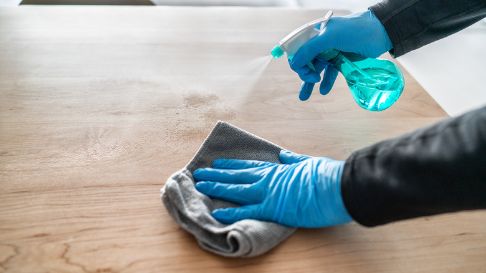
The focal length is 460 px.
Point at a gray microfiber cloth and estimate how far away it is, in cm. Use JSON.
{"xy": [203, 204], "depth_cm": 58.9}
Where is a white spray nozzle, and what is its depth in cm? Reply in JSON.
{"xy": [300, 37], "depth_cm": 67.9}
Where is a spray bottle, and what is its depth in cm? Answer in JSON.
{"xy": [352, 66], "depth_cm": 71.1}
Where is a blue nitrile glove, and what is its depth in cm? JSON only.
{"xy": [278, 191], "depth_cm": 59.6}
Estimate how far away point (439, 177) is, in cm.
49.7
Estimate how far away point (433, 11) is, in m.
0.726
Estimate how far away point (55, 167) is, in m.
0.641
